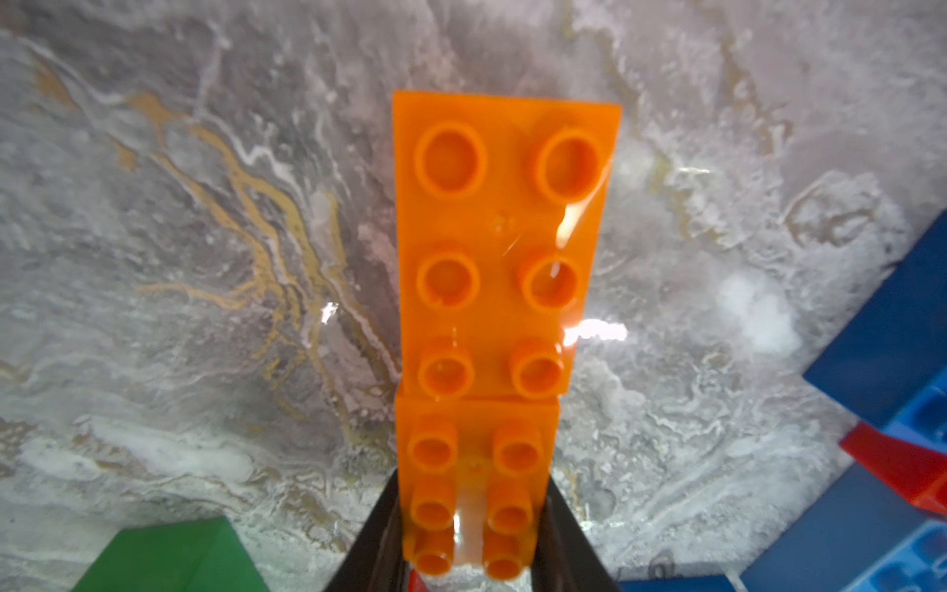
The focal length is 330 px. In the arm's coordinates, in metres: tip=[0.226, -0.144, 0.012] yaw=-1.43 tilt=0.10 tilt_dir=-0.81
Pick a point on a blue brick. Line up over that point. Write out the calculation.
Blue brick: pixel (863, 543)
Going straight down, the gripper lands at: (470, 478)
Gap right in the image: about 0.124 m
Gap up in the image: about -0.026 m
Image right, in the arm's axes = (cos(yaw), sin(yaw)) = (cos(-1.43), sin(-1.43)) = (0.140, -0.990)
Image up, in the arm's axes = (-sin(yaw), cos(yaw)) = (0.990, 0.140)
Move = gap right * image right + gap up * image up = 0.124 * (0.140, -0.990) + (-0.026) * (0.990, 0.140) = (-0.008, -0.126) m
New position = tip + move = (0.226, -0.144) + (-0.008, -0.126) = (0.218, -0.270) m
Length of the move = sqrt((-0.008)^2 + (-0.126)^2) = 0.126 m
Lined up to begin with (within 0.02 m)? 0.126 >= 0.02, so no
